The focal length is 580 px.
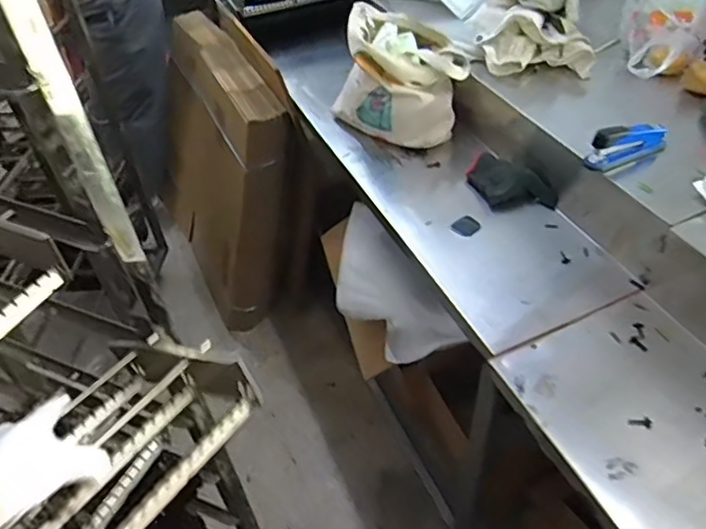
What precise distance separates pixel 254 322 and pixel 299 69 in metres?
0.80

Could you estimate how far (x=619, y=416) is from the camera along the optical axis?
76.4 centimetres

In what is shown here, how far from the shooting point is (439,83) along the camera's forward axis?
1.15 m

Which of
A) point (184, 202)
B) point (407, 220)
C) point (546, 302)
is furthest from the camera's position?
point (184, 202)

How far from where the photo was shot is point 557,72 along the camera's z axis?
1145 millimetres

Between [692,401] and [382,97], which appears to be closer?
[692,401]

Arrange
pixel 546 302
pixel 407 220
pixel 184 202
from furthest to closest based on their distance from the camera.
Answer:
1. pixel 184 202
2. pixel 407 220
3. pixel 546 302

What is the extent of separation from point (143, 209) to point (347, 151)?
3.074 feet

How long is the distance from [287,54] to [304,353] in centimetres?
93.5

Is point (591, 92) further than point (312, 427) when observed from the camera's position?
No

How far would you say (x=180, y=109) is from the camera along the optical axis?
212.2 centimetres

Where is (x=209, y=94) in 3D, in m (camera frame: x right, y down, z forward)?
(-0.416, -0.493, 1.701)

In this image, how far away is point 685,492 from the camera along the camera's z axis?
731mm

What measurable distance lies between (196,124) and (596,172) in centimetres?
141.5

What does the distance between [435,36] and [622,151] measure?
49.4cm

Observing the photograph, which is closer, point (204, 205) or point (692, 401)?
point (692, 401)

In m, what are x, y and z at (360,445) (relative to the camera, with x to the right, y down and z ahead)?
(0.021, 0.492, 1.591)

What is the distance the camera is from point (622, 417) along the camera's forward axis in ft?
2.50

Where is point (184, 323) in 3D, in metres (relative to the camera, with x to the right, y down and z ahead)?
(-0.530, 0.187, 1.873)

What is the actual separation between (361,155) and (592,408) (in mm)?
700

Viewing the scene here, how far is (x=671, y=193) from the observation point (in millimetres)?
880

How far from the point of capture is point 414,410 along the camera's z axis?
1.47m

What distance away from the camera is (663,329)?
86.0cm
